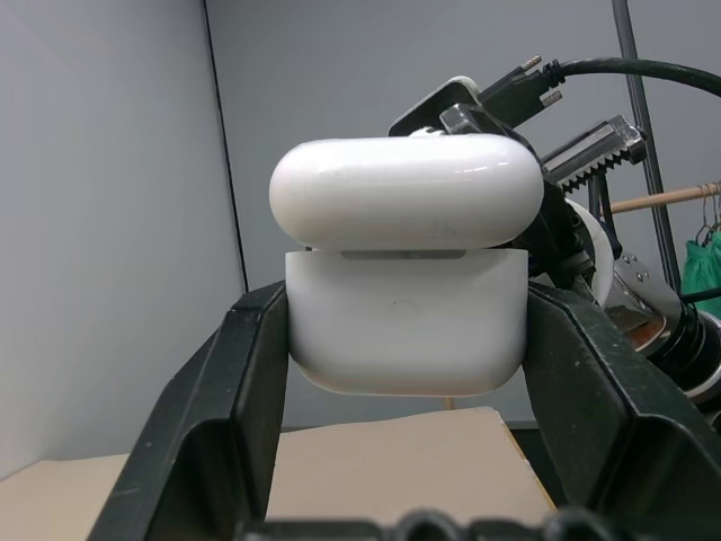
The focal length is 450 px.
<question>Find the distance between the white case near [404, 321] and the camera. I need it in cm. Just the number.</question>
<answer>8.9</answer>
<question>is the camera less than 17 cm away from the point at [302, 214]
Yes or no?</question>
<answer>yes</answer>
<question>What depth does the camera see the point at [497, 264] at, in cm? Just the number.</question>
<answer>8.5</answer>
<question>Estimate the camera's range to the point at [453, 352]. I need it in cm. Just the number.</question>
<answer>8.7</answer>
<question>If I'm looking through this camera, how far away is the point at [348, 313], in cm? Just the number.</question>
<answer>9.0</answer>
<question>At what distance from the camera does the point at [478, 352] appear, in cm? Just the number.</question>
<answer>8.6</answer>
